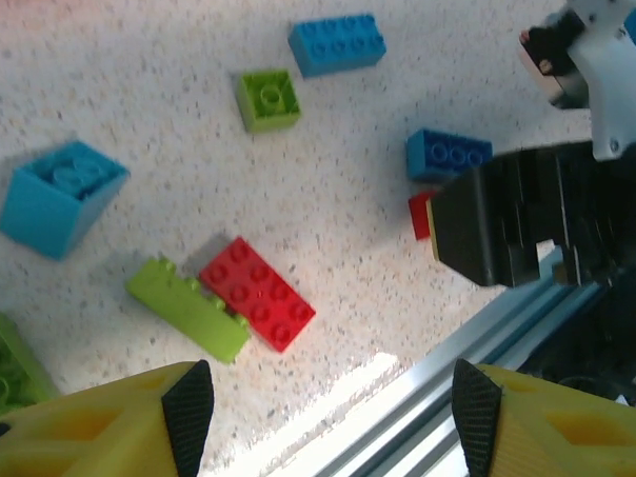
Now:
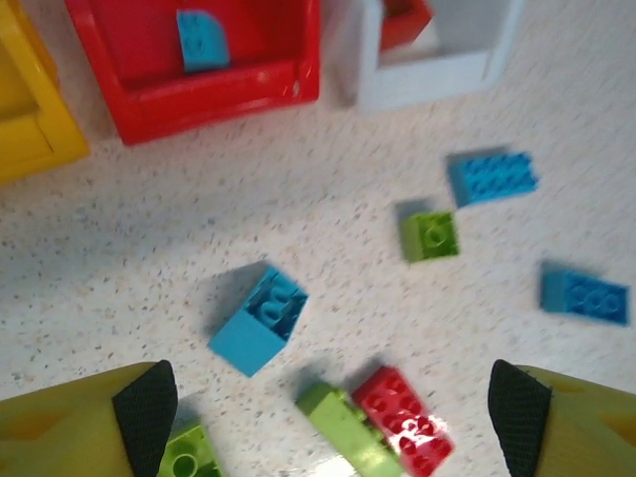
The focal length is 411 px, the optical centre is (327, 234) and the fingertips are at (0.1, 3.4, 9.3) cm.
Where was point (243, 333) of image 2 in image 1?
[43, 209]
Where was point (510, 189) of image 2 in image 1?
[356, 50]
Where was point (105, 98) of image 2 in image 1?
out of view
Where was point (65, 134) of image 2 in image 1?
out of view
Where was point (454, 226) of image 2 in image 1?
[292, 86]
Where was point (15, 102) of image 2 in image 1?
out of view
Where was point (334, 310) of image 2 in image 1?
[167, 188]
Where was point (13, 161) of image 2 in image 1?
out of view
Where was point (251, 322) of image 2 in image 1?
[47, 192]
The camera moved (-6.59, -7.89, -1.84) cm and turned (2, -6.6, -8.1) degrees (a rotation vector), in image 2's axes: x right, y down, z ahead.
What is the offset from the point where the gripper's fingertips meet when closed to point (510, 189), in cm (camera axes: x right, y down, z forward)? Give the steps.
Same point in image 1: (356, 50)
Lens distortion: small
Corrected for the turn = (356, 50) rotated by (-2, 6.6, 8.1) degrees = (428, 73)
Disparity in y = 73 − 189 = -116 px
Pixels from centre = 73 − 234 = -161 px
Depth = (focal length × move down − pixels from centre × move ahead) / disparity = (411 × (-7.89) − (-161) × (-1.84)) / (-116) = (-3242.79 − 296.24) / (-116) = -3539.03 / (-116) = 30.5 cm
Right of the camera = (x − centre x) × depth / focal length = (510 − 327) × 30.5 / 411 = 13.6 cm
Down from the camera = (y − centre y) × depth / focal length = (189 − 234) × 30.5 / 411 = -3.3 cm
From the fingertips = (right, down, depth) − fingertips = (13.6, -3.3, 30.5) − (0.1, 3.4, 9.3) = (13.5, -6.7, 21.2) cm
Between the fingers? no
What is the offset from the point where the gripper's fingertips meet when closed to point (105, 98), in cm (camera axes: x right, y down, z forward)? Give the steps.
Same point in image 1: out of view, so can't triangulate
Estimated depth ≈ 20.0 cm
Right of the camera = (x − centre x) × depth / focal length = (105 − 327) × 20.0 / 411 = -10.8 cm
Down from the camera = (y − centre y) × depth / focal length = (98 − 234) × 20.0 / 411 = -6.6 cm
From the fingertips = (right, down, depth) − fingertips = (-10.8, -6.6, 20.0) − (0.1, 3.4, 9.3) = (-10.9, -10.0, 10.7) cm
Between the fingers? no
